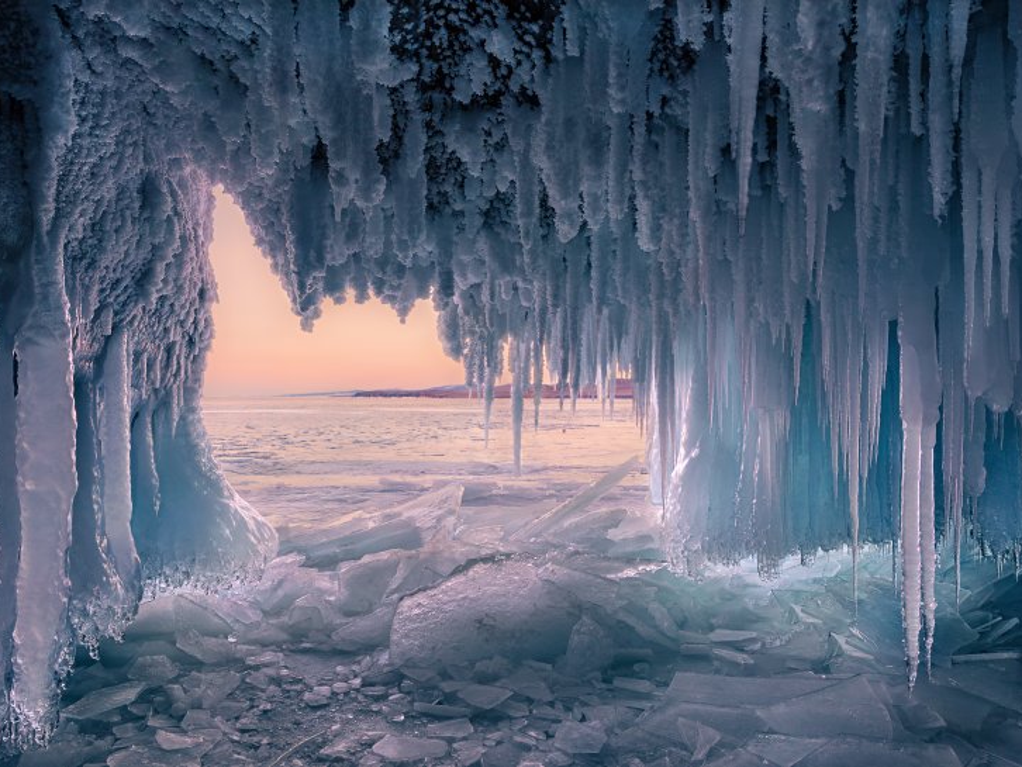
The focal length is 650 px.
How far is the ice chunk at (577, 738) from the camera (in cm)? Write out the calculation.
Edges: (553, 738), (607, 738)
Real size ≈ 26.5 cm
Size in the image = 607 - 553 = 54 px
Depth = focal length × real size / size in the image = 650 × 26.5 / 54 = 319.0 cm
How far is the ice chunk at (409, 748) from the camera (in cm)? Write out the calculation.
Edges: (372, 746), (447, 753)
Real size ≈ 35.7 cm
Size in the image = √((447 - 372)² + (753 - 746)²) = 75 px
Depth = focal length × real size / size in the image = 650 × 35.7 / 75 = 309.4 cm
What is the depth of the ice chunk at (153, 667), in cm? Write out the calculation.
Edges: (126, 672), (179, 672)
Real size ≈ 31.7 cm
Size in the image = 179 - 126 = 53 px
Depth = focal length × real size / size in the image = 650 × 31.7 / 53 = 388.8 cm
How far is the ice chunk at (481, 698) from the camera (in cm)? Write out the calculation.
Edges: (455, 693), (509, 698)
Real size ≈ 30.2 cm
Size in the image = √((509 - 455)² + (698 - 693)²) = 54 px
Depth = focal length × real size / size in the image = 650 × 30.2 / 54 = 363.5 cm
